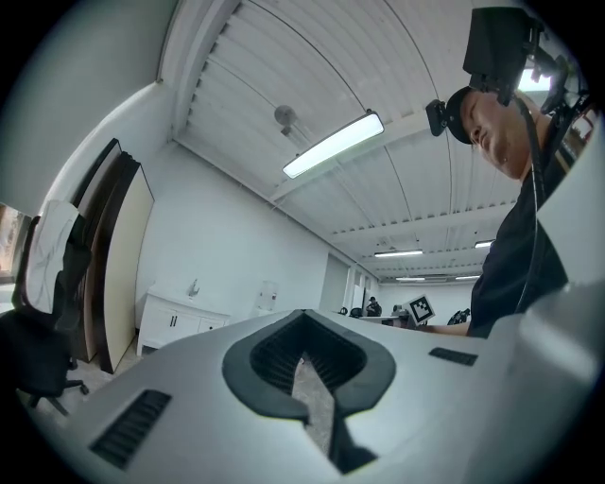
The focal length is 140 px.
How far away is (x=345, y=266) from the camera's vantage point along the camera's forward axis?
16.054 feet

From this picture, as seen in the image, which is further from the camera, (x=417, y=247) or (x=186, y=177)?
(x=417, y=247)

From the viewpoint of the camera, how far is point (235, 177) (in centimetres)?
219.4

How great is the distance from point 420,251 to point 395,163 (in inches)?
94.14

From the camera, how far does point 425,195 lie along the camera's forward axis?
1786 millimetres

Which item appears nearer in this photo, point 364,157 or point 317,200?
point 364,157

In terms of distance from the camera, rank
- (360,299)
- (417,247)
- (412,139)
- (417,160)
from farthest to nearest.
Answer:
(360,299), (417,247), (417,160), (412,139)

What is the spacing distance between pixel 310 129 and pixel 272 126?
18.98 inches

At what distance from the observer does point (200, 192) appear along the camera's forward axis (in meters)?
1.933

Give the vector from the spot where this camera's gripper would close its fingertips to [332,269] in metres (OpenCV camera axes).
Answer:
(0.914, 0.798, 4.182)

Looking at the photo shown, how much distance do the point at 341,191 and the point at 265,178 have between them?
1.380 m

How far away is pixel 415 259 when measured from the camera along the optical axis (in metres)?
3.952

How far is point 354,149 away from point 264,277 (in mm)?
2437

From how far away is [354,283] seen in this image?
4.904 meters

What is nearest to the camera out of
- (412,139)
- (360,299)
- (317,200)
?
(412,139)

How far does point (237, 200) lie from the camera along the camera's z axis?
2379 millimetres

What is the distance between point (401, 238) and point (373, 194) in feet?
5.861

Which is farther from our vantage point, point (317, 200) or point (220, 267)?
point (317, 200)

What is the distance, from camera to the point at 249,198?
2.537 m

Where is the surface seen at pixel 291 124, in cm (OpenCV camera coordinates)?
(-10.0, -110.3, 110.5)

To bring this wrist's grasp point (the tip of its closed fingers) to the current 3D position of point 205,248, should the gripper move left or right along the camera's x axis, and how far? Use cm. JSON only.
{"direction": "left", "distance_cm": 147.9}

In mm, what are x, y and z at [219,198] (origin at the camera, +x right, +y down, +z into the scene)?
(-1389, -732, 2153)

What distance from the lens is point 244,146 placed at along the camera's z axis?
72.12 inches

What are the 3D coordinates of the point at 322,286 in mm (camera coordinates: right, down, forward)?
(549, 1198, 3704)

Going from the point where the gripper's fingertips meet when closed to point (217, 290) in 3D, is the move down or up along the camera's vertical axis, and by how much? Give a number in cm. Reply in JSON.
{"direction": "down", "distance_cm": 70.0}

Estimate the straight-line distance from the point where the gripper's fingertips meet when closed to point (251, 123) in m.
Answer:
2.183

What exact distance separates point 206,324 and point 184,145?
264.1cm
